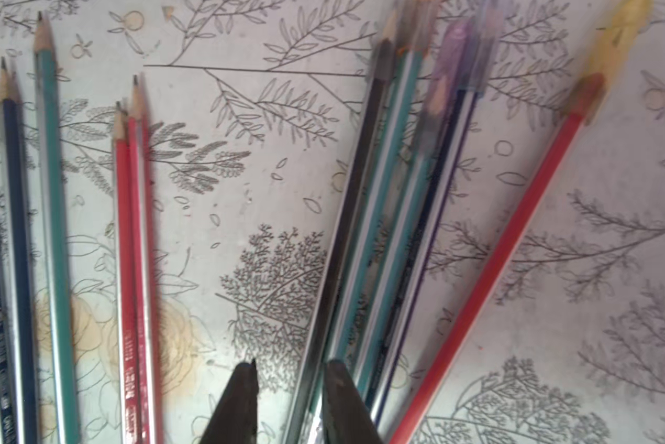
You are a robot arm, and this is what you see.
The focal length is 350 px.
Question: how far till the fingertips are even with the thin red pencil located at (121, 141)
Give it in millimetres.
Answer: 72 mm

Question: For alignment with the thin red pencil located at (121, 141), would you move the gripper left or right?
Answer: Left

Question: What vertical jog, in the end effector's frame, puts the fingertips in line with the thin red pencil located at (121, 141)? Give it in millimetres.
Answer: Up by 39 mm

